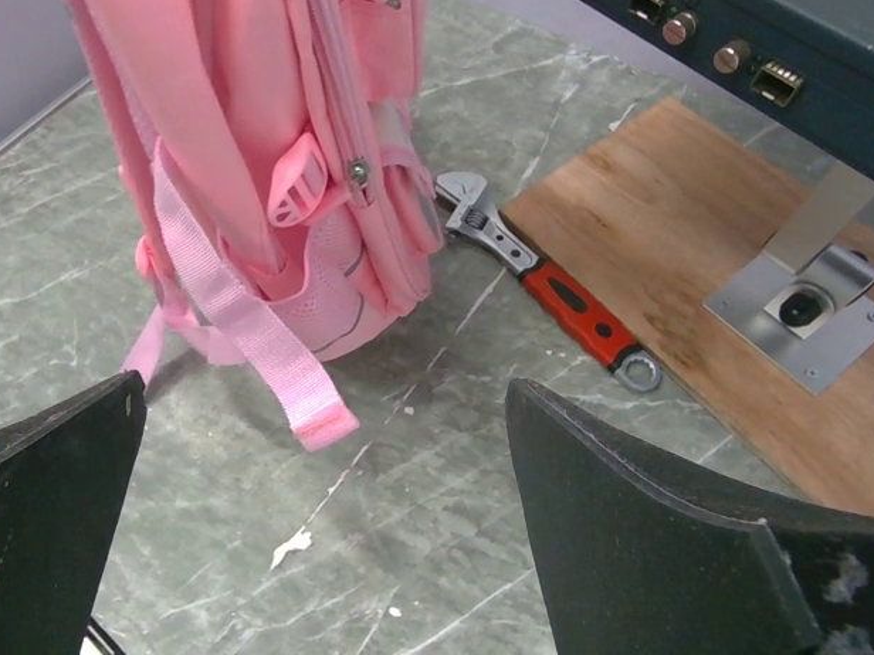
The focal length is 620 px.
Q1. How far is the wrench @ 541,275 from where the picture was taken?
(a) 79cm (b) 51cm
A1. (b)

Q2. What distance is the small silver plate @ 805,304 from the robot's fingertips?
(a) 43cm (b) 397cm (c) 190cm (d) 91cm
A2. (a)

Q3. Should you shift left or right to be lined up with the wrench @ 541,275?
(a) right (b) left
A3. (a)

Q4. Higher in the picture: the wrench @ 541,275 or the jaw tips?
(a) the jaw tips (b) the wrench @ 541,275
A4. (b)

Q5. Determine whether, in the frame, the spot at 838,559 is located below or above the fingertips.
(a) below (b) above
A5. (a)

